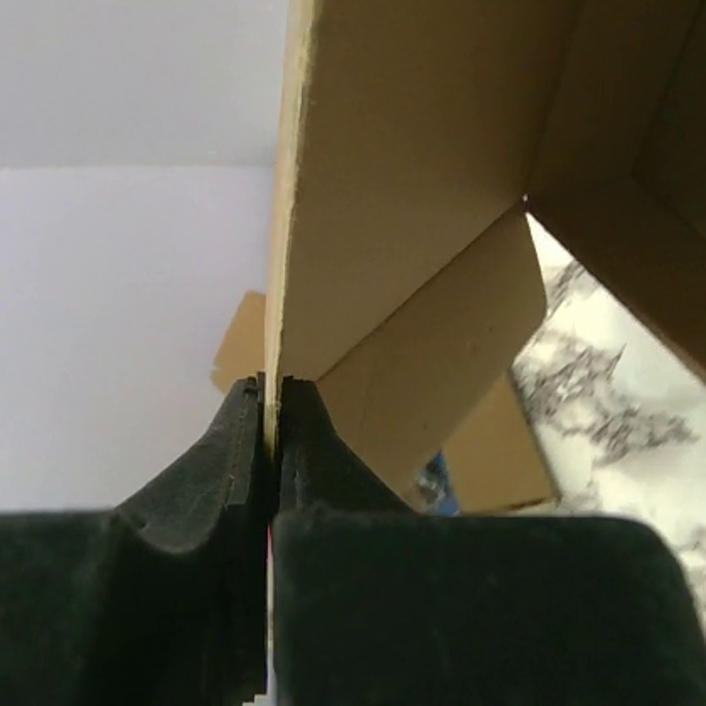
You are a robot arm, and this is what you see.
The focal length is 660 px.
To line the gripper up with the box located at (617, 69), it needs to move 107 mm right.
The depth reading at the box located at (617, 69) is 213 mm.
